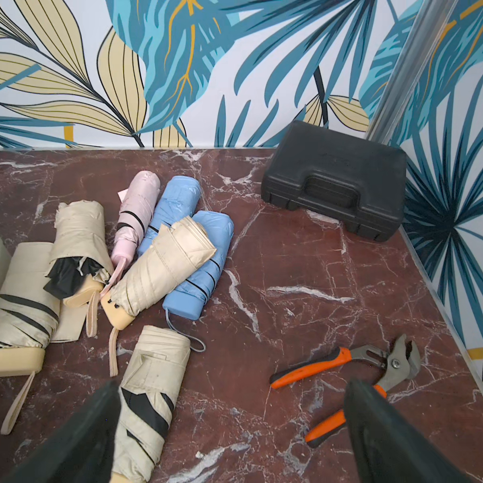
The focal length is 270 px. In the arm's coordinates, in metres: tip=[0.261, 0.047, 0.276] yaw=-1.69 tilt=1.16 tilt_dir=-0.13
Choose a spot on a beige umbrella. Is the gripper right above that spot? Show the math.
Beige umbrella: at (150, 375)
Where the gripper would land: (226, 452)
Offset right in the image ≈ -0.088 m
Offset up in the image ≈ 0.061 m
Image right, in the arm's axes = (cos(yaw), sin(yaw)) = (cos(-1.69), sin(-1.69)) = (-0.119, -0.993)
Image up, in the arm's axes = (-sin(yaw), cos(yaw)) = (0.993, -0.119)
Move = offset right × image right + offset up × image up = -0.088 × (-0.119, -0.993) + 0.061 × (0.993, -0.119) = (0.071, 0.080) m
Goal = tip + move = (0.261, 0.047) + (0.071, 0.080) = (0.332, 0.127) m
Distance to move = √(0.071² + 0.080²) = 0.107 m
Lined up (within 0.02 m)? 0.107 ≥ 0.02, so no
